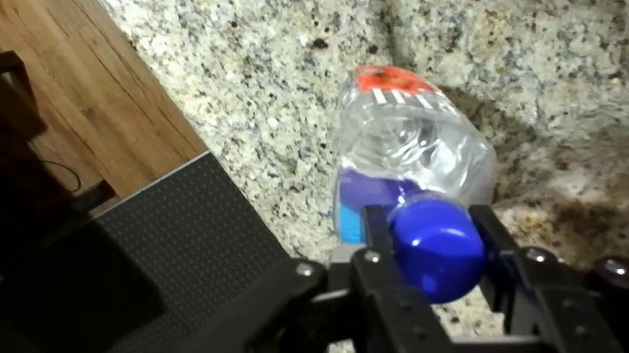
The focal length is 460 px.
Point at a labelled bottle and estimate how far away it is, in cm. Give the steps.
Pixel: (417, 162)
Opposite edges: (336, 177), (492, 192)
Size in pixels = √((492 - 336)² + (192 - 177)²) = 157 px
True size ≈ 6.3 cm
Distance = focal length × true size / size in pixels = 460 × 6.3 / 157 = 18.5 cm
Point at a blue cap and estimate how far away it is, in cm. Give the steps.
Pixel: (440, 255)
Opposite edges: (413, 201), (461, 296)
Size in pixels = √((461 - 413)² + (296 - 201)²) = 106 px
True size ≈ 3.3 cm
Distance = focal length × true size / size in pixels = 460 × 3.3 / 106 = 14.3 cm
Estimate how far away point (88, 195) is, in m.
1.37
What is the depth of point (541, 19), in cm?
35.3
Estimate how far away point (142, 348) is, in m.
1.64
